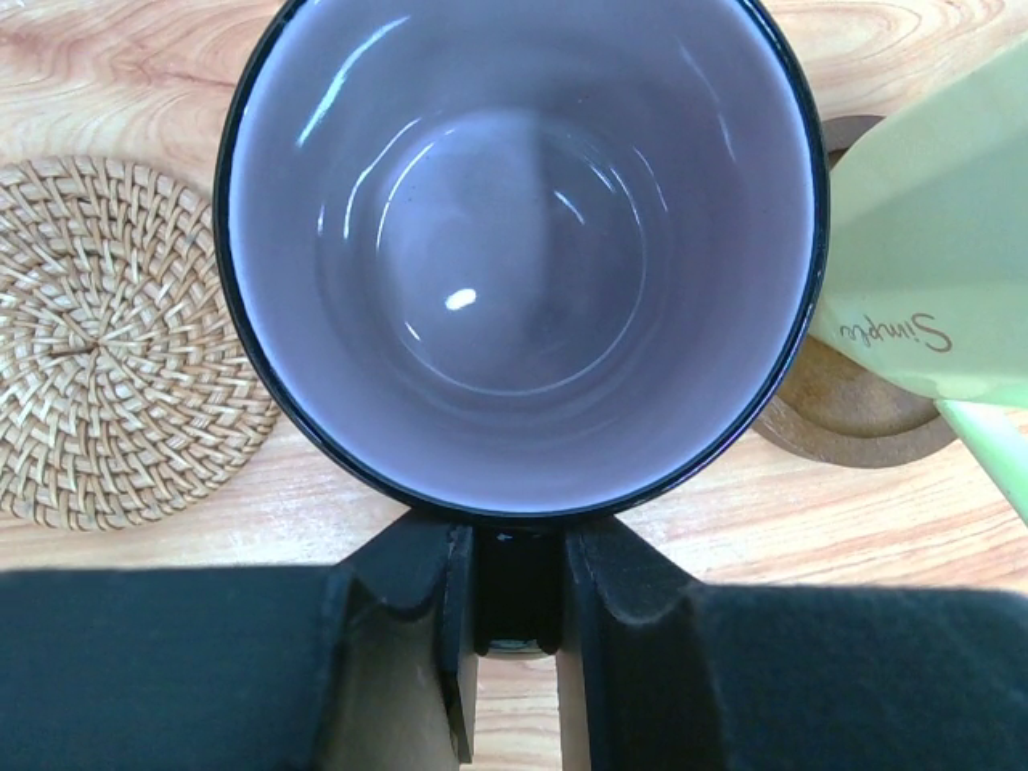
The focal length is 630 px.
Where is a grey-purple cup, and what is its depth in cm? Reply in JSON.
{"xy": [522, 228], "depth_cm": 12.7}
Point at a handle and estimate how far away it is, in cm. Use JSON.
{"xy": [993, 440], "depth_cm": 15.2}
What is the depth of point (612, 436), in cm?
10.9
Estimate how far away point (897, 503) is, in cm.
20.9
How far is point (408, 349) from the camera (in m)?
0.13
